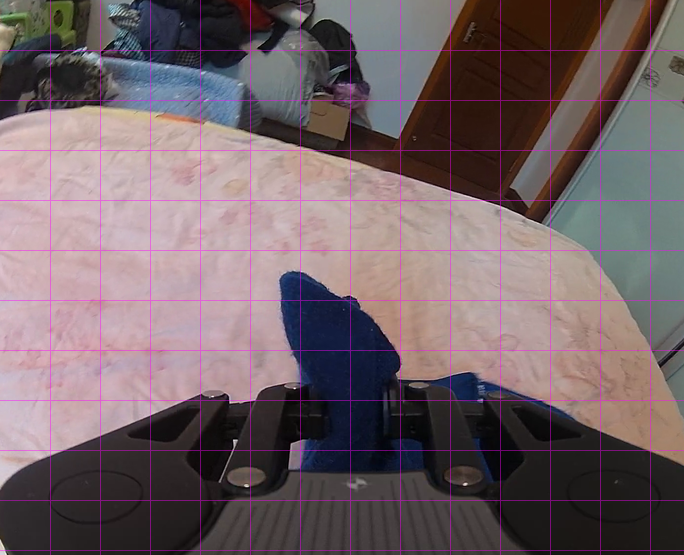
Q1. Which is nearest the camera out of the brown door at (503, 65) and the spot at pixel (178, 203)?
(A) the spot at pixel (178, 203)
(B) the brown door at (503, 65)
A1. A

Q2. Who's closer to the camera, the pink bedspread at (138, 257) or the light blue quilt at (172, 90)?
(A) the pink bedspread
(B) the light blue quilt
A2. A

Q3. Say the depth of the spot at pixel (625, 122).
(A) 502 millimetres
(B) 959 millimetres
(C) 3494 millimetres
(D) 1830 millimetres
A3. B

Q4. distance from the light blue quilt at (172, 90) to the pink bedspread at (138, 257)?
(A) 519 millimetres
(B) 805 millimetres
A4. A

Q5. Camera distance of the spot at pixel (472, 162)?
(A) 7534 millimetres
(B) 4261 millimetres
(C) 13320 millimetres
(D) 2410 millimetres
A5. D

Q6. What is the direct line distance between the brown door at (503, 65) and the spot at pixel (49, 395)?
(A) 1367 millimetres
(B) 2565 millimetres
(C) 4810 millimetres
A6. B

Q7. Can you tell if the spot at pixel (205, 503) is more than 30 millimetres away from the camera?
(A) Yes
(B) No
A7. A

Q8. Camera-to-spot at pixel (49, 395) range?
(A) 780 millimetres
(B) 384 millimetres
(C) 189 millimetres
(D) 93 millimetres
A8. C

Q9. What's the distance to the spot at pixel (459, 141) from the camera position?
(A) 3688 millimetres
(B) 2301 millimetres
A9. B

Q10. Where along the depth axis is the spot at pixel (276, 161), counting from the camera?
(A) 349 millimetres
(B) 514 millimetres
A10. B

